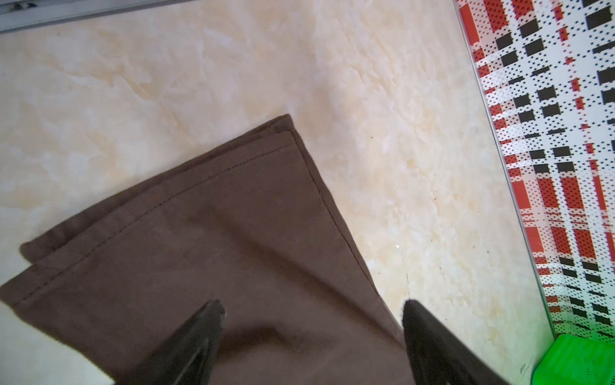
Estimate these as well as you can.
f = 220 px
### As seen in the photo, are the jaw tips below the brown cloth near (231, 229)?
yes

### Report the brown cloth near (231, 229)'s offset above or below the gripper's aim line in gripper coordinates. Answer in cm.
3.1 down

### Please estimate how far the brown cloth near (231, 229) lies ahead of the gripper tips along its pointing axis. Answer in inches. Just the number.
3.9

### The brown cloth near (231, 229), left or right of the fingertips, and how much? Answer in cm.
7.3 left

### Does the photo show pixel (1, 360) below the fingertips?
yes

